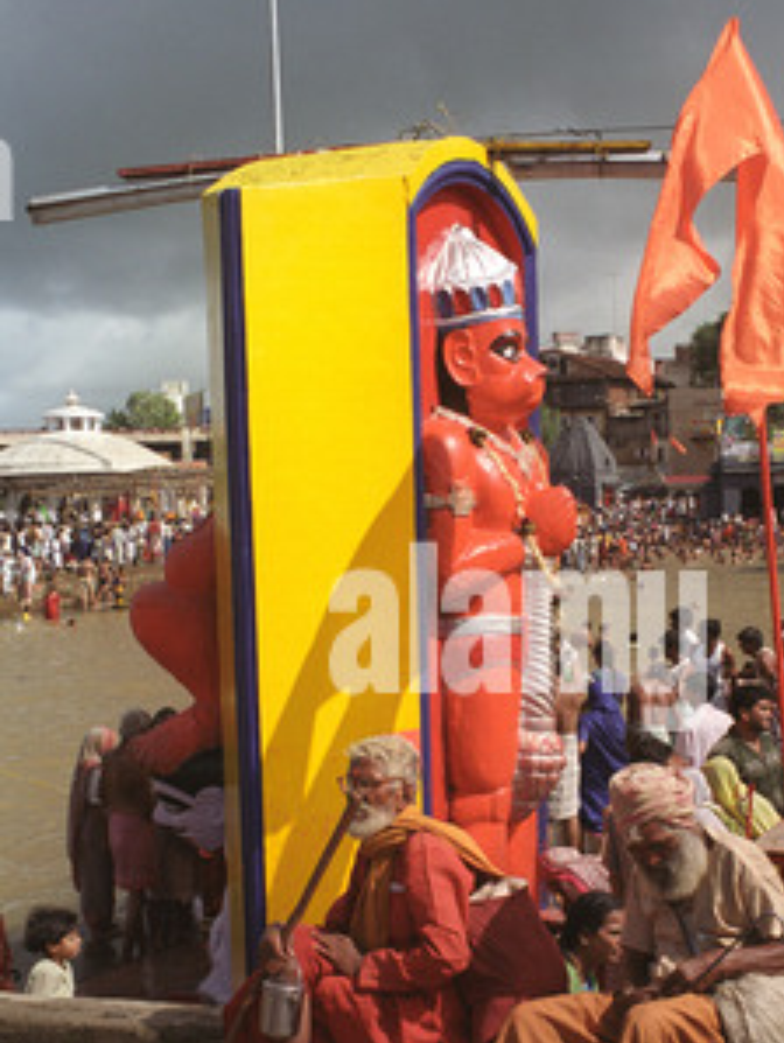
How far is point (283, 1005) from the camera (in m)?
4.414
